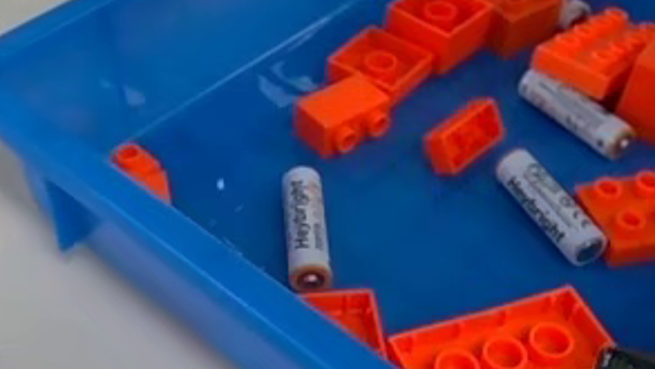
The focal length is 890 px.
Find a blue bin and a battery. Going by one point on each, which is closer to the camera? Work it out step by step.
Blue bin: at (184, 59), depth ≈ 31.5 cm
Battery: at (566, 226), depth ≈ 27.0 cm
Compare the depths: 27.0 < 31.5
Closer: battery
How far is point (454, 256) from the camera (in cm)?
28.0
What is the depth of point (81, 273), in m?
0.281
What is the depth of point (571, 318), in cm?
25.0
